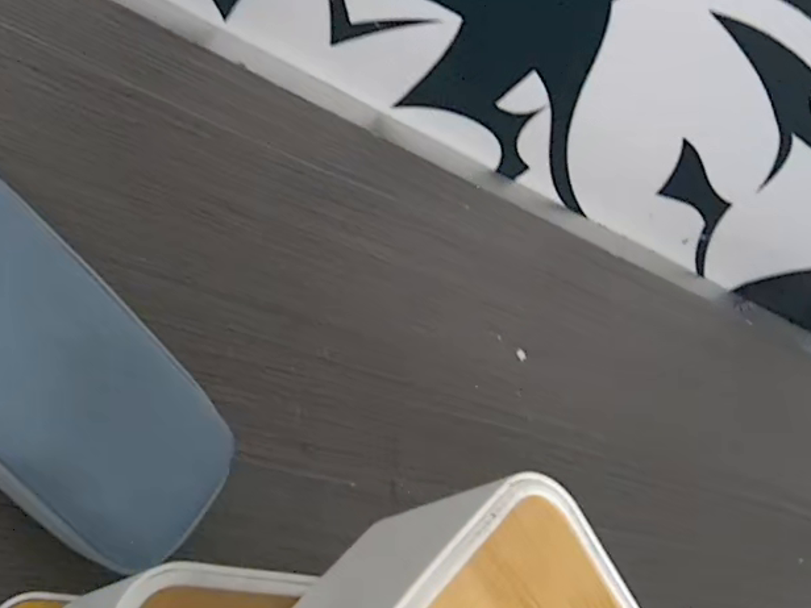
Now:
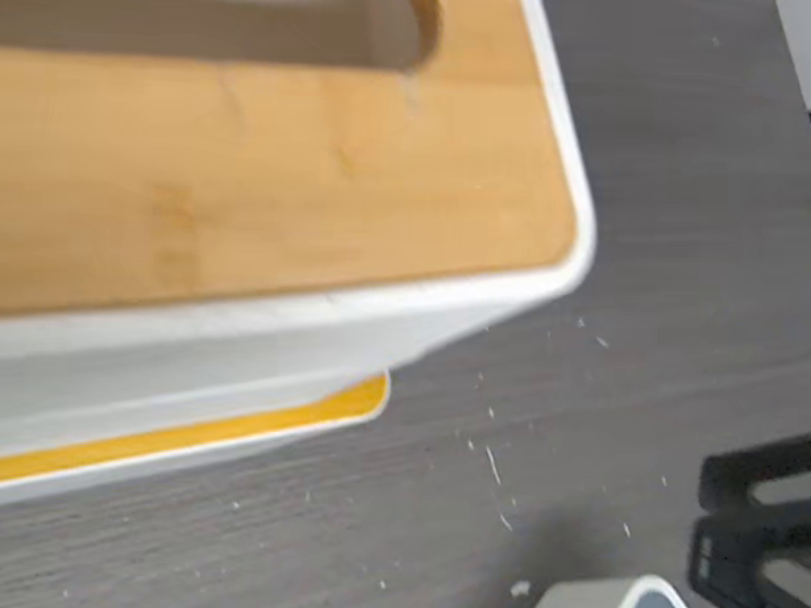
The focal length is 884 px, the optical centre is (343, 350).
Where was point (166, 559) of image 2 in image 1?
out of view
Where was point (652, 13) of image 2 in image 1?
[748, 529]
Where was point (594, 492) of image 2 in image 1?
out of view
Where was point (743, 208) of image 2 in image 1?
out of view
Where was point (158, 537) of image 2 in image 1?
out of view
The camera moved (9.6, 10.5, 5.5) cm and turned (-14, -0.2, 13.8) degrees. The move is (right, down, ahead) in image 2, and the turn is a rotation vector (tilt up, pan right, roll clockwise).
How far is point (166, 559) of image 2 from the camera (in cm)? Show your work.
In image 1: out of view, so can't triangulate
Estimated depth: about 34.8 cm
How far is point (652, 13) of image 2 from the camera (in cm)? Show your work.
In image 1: (748, 529)
Lens distortion: small, but non-square pixels can throw off triangulation
Estimated depth: about 61.3 cm
